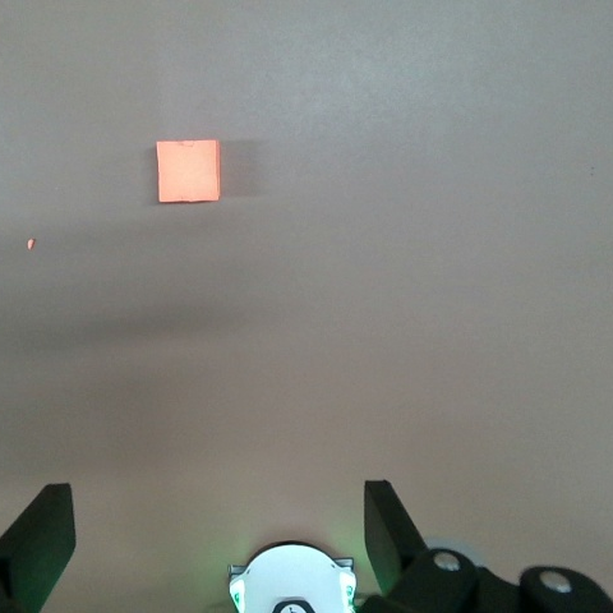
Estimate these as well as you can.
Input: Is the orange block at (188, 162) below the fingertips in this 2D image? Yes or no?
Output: no
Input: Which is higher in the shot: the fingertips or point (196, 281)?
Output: point (196, 281)
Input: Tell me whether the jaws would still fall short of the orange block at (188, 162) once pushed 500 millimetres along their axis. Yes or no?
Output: no
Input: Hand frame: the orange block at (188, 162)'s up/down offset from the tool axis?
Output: 168 millimetres up
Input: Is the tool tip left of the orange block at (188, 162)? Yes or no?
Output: no
